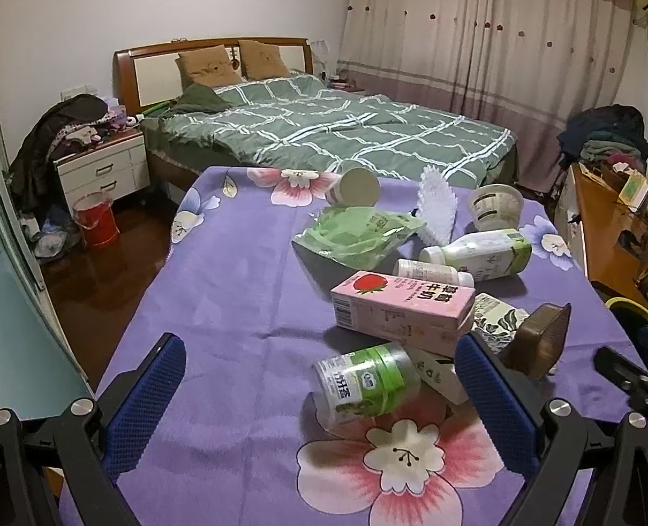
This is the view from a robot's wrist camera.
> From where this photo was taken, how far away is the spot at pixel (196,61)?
1.88 m
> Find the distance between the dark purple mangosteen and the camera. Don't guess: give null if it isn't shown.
null
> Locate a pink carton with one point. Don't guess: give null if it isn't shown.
(401,310)
